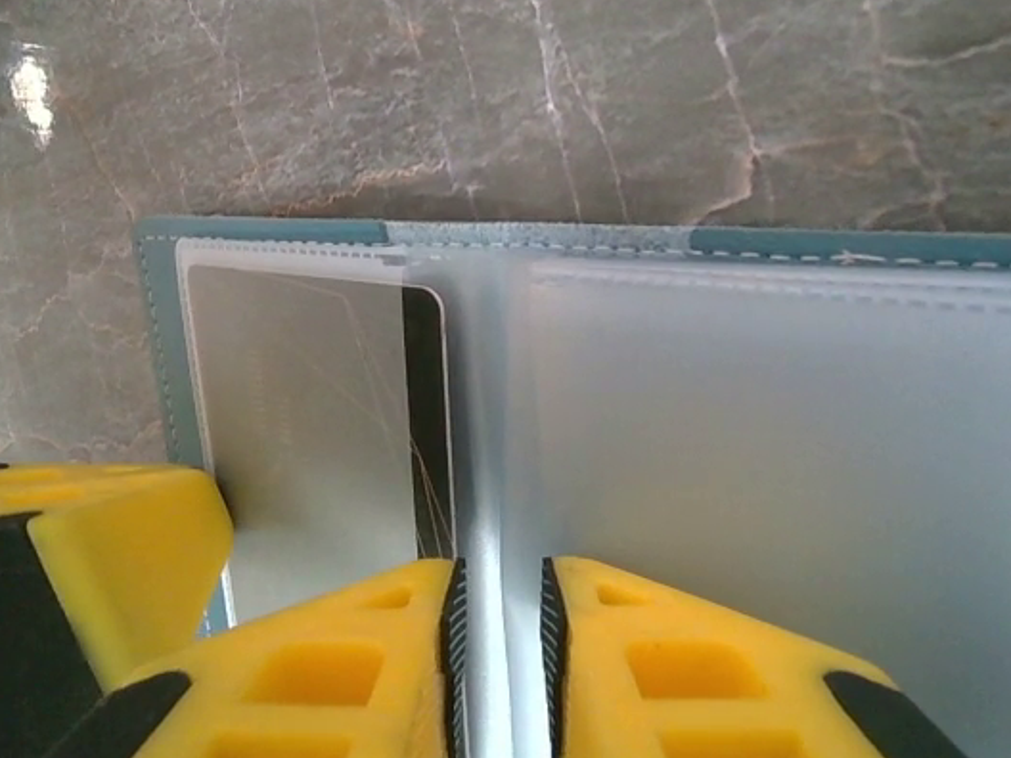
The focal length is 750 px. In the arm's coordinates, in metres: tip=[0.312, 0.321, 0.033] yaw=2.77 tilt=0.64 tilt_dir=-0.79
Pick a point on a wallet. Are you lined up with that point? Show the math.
Wallet: pixel (801, 469)
Where the gripper would land if it went straight down: (539, 562)
Error right in the image ≈ 0.032 m
Error up in the image ≈ 0.020 m
Image right, in the arm's axes = (cos(yaw), sin(yaw)) = (cos(2.77), sin(2.77)) = (-0.932, 0.363)
Image up, in the arm's axes = (-sin(yaw), cos(yaw)) = (-0.363, -0.932)
Move = error right × image right + error up × image up = 0.032 × (-0.932, 0.363) + 0.020 × (-0.363, -0.932) = (-0.037, -0.007) m
Goal = tip + move = (0.312, 0.321) + (-0.037, -0.007) = (0.275, 0.314) m
Distance to move = √((-0.037)² + (-0.007)²) = 0.038 m
Lined up (within 0.02 m)? 0.038 ≥ 0.02, so no
